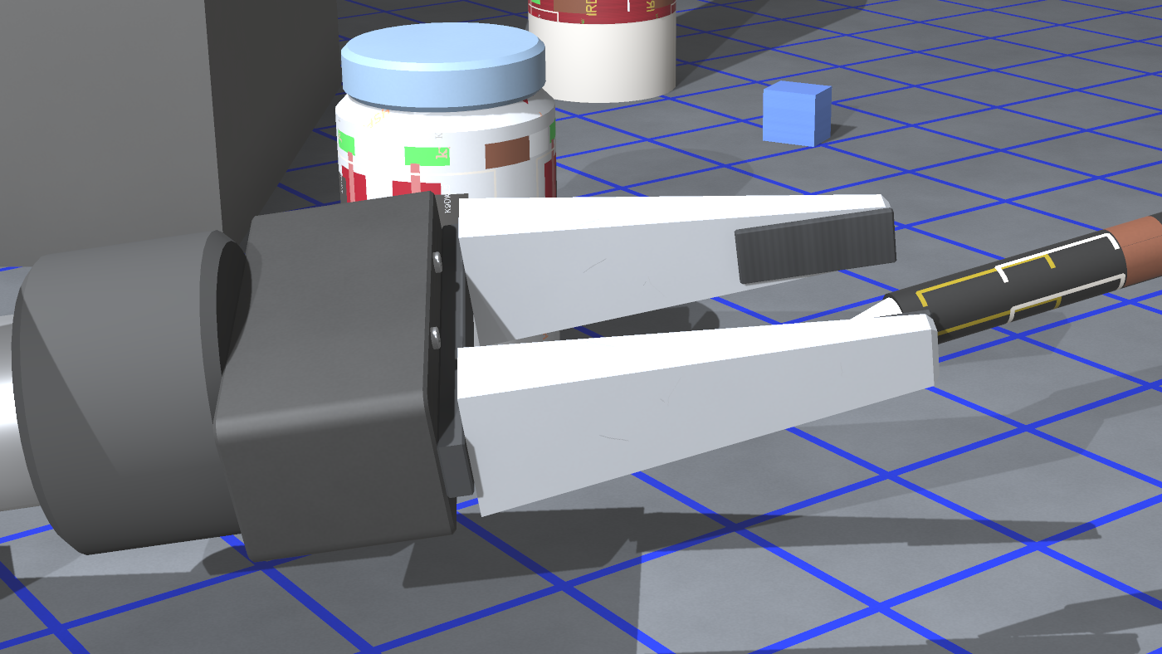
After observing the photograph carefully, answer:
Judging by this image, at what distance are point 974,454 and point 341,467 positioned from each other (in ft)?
0.782

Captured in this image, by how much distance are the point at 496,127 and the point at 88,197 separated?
23.2cm

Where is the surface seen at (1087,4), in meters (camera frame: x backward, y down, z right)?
(-1.225, -0.197, 0.310)

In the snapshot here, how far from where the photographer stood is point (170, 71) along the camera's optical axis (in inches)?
29.41

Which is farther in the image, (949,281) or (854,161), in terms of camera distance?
(854,161)

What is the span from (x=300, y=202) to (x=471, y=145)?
268 millimetres

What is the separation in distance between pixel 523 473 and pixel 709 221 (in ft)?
0.283

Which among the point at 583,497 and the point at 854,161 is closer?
the point at 583,497

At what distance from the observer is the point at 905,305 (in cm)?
44.8

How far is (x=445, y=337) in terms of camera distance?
0.462m

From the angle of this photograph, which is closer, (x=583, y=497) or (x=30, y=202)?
(x=583, y=497)

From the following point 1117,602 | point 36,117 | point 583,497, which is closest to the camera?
point 1117,602

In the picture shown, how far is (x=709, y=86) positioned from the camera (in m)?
1.039

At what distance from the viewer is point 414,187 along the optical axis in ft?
1.977

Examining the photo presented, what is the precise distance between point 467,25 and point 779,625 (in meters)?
0.240

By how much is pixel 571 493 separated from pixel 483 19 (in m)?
0.679

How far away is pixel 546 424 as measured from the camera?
431mm

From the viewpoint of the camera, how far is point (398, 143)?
59.9 centimetres

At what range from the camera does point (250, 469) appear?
0.426 m

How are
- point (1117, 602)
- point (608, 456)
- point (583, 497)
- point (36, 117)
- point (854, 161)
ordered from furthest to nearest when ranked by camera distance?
point (854, 161) → point (36, 117) → point (583, 497) → point (1117, 602) → point (608, 456)

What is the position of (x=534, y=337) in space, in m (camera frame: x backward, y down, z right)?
(-0.632, 0.003, -0.015)

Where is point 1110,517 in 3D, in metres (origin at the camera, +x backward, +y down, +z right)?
(-0.554, 0.053, 0.146)

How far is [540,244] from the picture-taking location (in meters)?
0.485
